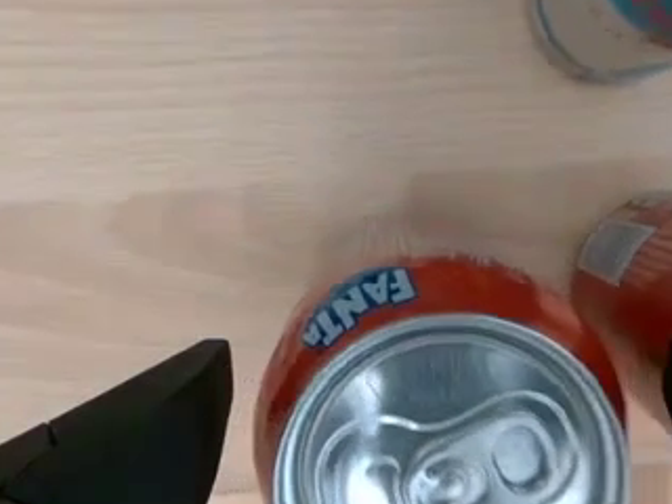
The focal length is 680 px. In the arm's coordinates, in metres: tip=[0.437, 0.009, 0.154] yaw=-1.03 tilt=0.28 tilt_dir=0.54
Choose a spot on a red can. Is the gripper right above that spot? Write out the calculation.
Red can: at (442, 439)
Where the gripper would land: (458, 360)
Offset right in the picture ≈ -0.004 m
Offset up in the picture ≈ -0.007 m
Picture right, in the arm's axes = (cos(yaw), sin(yaw)) = (cos(-1.03), sin(-1.03)) = (0.515, -0.857)
Picture up, in the arm's axes = (-sin(yaw), cos(yaw)) = (0.857, 0.515)
Move = offset right × picture right + offset up × picture up = -0.004 × (0.515, -0.857) + (-0.007) × (0.857, 0.515) = (-0.008, 0.000) m
New position = tip + move = (0.437, 0.009) + (-0.008, 0.000) = (0.429, 0.009) m
Distance to move = √((-0.008)² + 0.000²) = 0.008 m
Lined up (within 0.02 m)? 0.008 < 0.02, so yes
